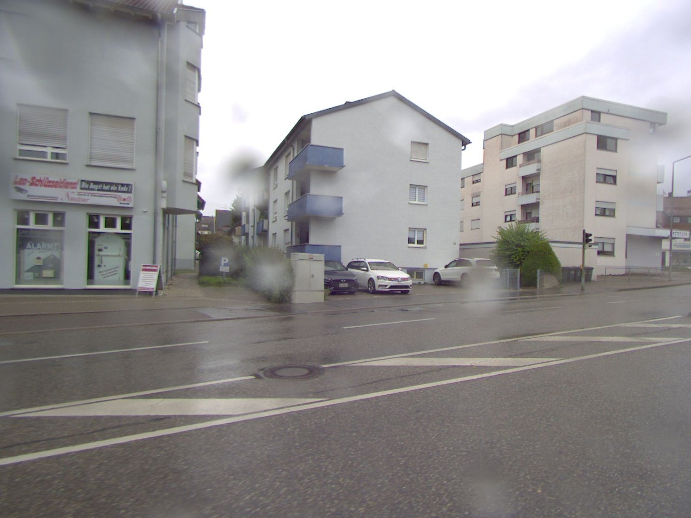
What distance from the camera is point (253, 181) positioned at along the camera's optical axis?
139 ft

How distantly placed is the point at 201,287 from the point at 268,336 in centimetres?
587

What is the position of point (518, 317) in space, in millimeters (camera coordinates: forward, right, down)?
(10909, 4363, 1419)

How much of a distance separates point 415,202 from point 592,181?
19.9 meters

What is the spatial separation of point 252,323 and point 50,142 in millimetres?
10146

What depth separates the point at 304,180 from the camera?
29.4 m

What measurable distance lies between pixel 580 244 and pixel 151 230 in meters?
20.9

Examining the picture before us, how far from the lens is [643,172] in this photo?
1657 inches

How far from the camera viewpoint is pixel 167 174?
1649 centimetres

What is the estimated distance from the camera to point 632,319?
35.8ft

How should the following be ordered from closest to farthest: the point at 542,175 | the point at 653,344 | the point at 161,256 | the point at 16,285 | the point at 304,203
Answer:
the point at 653,344
the point at 16,285
the point at 161,256
the point at 304,203
the point at 542,175

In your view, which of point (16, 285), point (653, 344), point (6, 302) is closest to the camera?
point (653, 344)

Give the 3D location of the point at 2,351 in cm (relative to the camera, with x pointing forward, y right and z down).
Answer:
(1394, -1096, 283)

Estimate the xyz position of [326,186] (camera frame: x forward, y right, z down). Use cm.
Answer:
(2536, -111, -405)

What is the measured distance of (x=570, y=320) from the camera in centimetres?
1062

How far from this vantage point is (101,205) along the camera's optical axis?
48.5 ft

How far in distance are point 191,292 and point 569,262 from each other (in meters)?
23.6

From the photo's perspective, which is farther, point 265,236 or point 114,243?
point 265,236

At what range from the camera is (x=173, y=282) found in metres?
19.9

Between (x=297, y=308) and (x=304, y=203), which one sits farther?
(x=304, y=203)

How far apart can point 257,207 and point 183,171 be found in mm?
23718

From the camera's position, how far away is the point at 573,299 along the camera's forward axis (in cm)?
1590

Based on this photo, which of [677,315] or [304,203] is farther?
[304,203]
